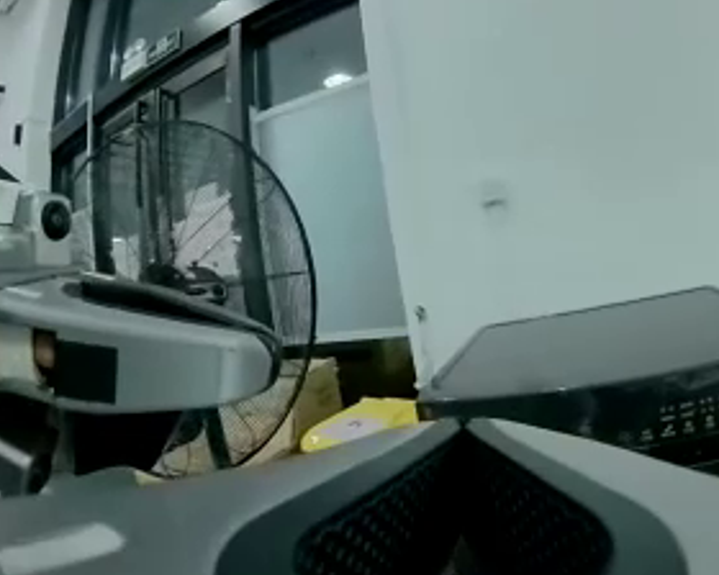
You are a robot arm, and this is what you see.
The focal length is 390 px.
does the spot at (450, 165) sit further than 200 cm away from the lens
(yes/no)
no
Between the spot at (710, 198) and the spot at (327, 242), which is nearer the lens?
the spot at (710, 198)
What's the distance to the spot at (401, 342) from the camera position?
about 179.1 cm
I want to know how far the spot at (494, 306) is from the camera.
about 119.6 cm
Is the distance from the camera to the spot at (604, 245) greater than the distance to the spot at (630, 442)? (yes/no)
yes
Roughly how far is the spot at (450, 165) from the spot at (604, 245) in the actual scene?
about 56.3 cm
